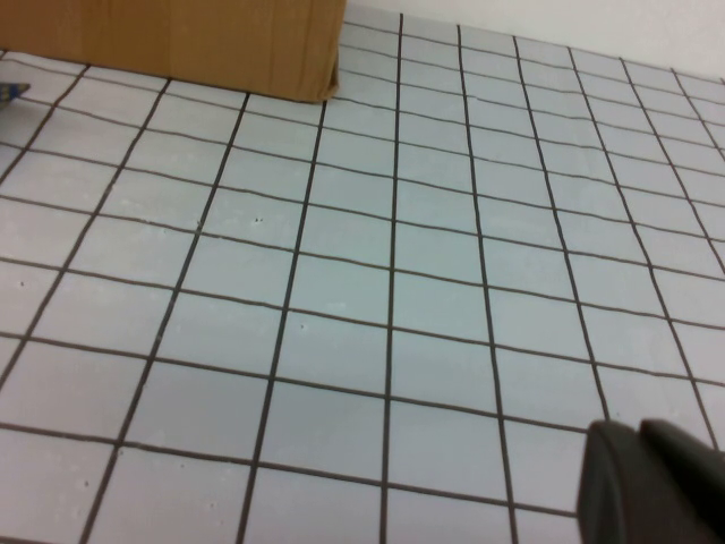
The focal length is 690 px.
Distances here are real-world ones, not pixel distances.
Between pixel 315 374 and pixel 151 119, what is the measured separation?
199mm

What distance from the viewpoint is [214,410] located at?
0.27m

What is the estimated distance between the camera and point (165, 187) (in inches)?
13.99

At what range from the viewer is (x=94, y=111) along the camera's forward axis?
1.281 ft

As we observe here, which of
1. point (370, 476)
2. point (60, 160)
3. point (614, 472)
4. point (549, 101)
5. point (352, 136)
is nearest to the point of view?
point (614, 472)

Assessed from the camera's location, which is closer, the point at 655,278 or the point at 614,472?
the point at 614,472

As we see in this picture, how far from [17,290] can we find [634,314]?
29.3 centimetres

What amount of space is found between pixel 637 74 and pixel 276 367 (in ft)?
1.49

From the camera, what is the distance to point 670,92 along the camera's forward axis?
571 millimetres

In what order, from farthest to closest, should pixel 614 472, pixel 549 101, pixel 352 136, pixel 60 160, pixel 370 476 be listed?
1. pixel 549 101
2. pixel 352 136
3. pixel 60 160
4. pixel 370 476
5. pixel 614 472

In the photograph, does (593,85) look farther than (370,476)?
Yes

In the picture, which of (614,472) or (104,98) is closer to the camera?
(614,472)

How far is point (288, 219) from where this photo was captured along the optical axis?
14.04 inches

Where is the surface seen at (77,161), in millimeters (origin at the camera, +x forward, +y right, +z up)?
(355, -145, 65)

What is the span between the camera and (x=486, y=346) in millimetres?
320

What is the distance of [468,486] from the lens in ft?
0.87

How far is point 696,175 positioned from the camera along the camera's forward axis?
1.563 ft

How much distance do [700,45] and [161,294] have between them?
20.52 inches

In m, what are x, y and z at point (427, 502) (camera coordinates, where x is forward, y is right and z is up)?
(0.256, 0.025, -0.080)

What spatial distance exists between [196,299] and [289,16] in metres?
0.19

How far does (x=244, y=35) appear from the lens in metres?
0.41

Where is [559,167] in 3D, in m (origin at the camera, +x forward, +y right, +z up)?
(0.449, 0.129, 0.078)

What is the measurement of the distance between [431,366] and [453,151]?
18.4 cm
